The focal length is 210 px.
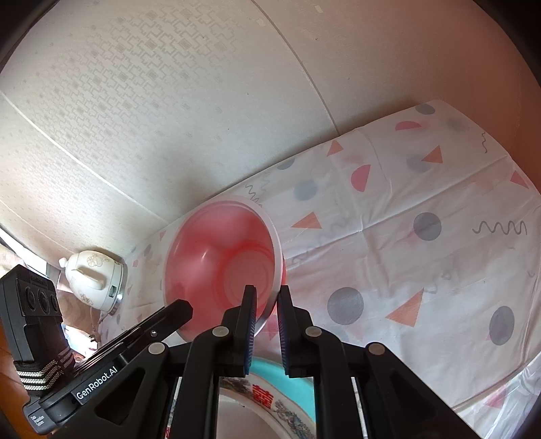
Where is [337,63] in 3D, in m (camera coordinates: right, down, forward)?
(0.101, -0.246, 0.207)

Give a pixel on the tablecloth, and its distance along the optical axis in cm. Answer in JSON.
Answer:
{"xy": [423, 253], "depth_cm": 13.6}

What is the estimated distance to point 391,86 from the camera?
225 millimetres

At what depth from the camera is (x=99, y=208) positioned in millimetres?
360

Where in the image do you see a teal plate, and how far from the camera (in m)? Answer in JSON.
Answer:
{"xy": [300, 391], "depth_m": 0.126}

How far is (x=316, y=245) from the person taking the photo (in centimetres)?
20.2

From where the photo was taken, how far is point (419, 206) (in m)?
0.153

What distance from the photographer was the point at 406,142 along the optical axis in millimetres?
188

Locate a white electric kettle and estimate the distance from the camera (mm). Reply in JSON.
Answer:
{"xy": [93, 274], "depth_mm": 368}

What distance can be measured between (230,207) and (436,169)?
209mm

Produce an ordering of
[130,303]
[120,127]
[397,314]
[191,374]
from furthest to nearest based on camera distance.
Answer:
1. [130,303]
2. [120,127]
3. [397,314]
4. [191,374]

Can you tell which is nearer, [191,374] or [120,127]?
[191,374]

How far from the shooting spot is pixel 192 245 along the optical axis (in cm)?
18.2

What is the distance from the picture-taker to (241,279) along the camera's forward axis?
180mm

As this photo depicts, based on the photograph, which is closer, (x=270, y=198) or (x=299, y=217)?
(x=299, y=217)

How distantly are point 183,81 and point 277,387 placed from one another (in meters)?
0.356

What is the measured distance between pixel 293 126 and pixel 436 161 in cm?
21.7

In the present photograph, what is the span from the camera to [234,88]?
235mm

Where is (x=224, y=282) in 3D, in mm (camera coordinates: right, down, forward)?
(-39, 43, 188)
